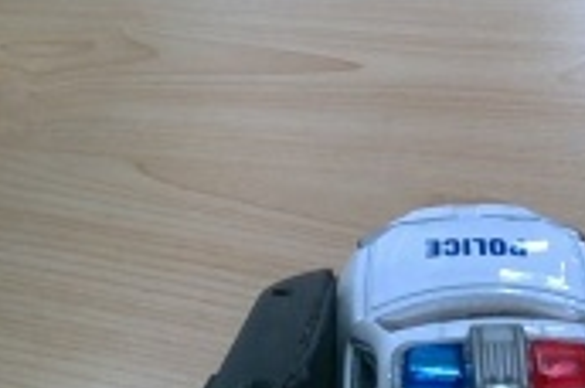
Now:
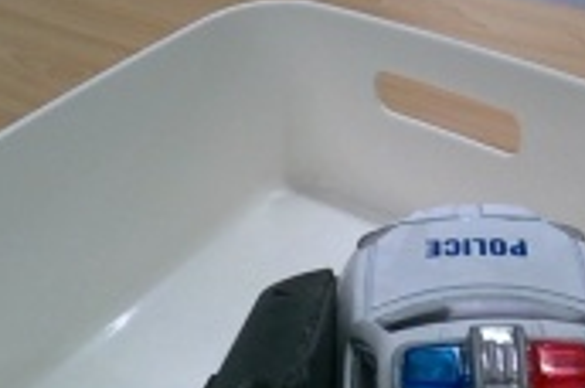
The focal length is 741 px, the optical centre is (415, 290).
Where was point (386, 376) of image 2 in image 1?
moved
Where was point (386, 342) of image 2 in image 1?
moved
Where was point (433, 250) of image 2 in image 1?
moved
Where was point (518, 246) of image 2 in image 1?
moved
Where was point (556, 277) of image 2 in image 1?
moved
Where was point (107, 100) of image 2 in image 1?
out of view
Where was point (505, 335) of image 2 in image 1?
moved
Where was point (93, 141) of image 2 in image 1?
out of view
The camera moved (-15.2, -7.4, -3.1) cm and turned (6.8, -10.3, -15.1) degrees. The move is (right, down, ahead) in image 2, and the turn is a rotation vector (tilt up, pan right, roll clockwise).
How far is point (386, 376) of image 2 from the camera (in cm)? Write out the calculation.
In image 1: it moved, so can't triangulate
Depth by eye ~ 8.8 cm
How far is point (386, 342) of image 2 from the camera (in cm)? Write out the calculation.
In image 1: it moved, so can't triangulate
Depth by eye ~ 9.0 cm
